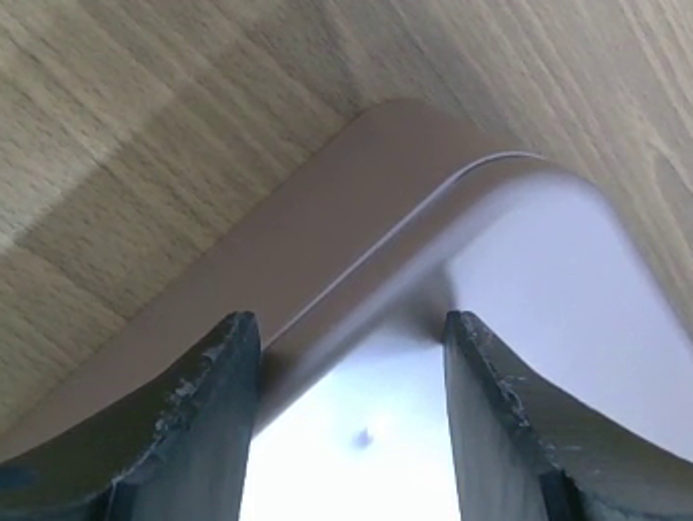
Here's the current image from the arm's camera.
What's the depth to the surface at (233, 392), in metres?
~0.123m
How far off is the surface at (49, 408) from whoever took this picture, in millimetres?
~195mm
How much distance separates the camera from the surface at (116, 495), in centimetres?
~7.1cm
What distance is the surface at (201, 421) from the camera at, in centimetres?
~10.1cm
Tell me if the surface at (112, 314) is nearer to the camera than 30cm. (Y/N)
Y
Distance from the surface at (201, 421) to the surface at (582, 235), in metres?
~0.096m
